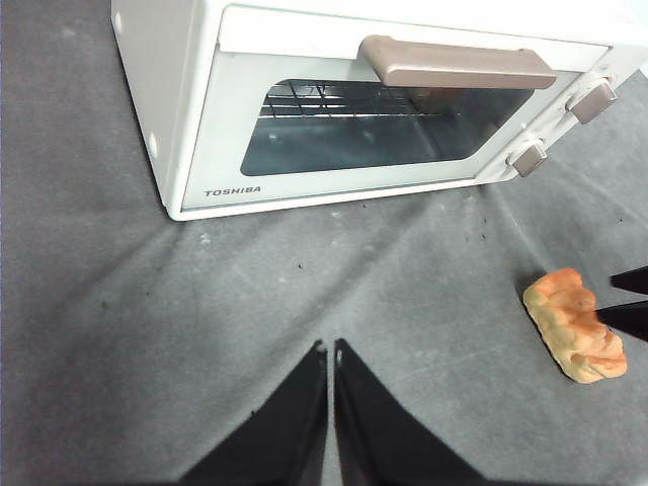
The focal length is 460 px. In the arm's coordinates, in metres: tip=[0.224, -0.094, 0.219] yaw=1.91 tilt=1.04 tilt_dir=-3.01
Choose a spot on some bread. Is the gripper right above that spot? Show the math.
Bread: pixel (588, 351)
Spot straight below the gripper: (223, 471)
Error right in the picture ≈ 0.292 m
Error up in the picture ≈ 0.105 m
Picture right, in the arm's axes = (cos(yaw), sin(yaw)) = (cos(1.91), sin(1.91)) = (-0.333, 0.943)
Picture up, in the arm's axes = (-sin(yaw), cos(yaw)) = (-0.943, -0.333)
Move = error right × picture right + error up × picture up = 0.292 × (-0.333, 0.943) + 0.105 × (-0.943, -0.333) = (-0.196, 0.240) m
New position = tip + move = (0.224, -0.094) + (-0.196, 0.240) = (0.028, 0.146) m
Length of the move = √((-0.196)² + 0.240²) = 0.310 m
Lined up (within 0.02 m)? 0.310 ≥ 0.02, so no
